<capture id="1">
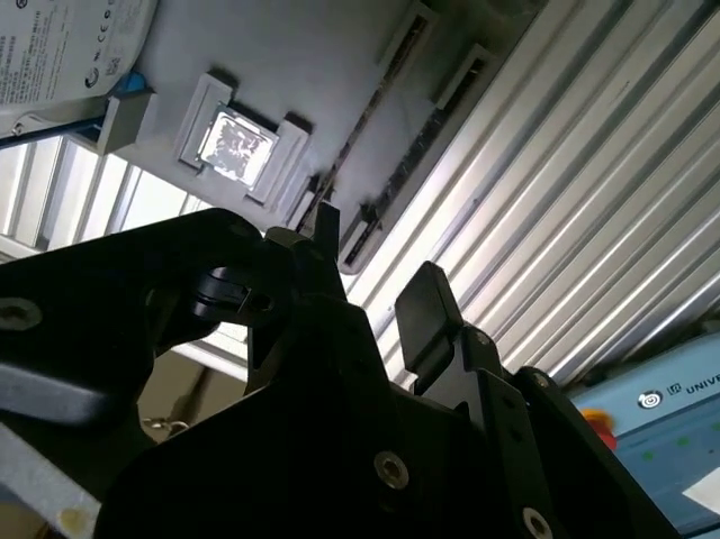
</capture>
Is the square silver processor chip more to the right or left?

Left

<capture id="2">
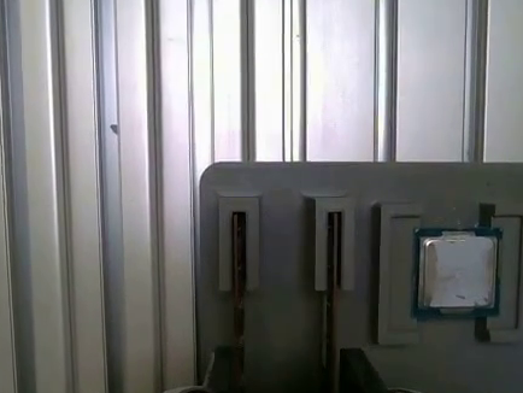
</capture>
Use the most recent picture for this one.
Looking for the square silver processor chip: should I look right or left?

Right

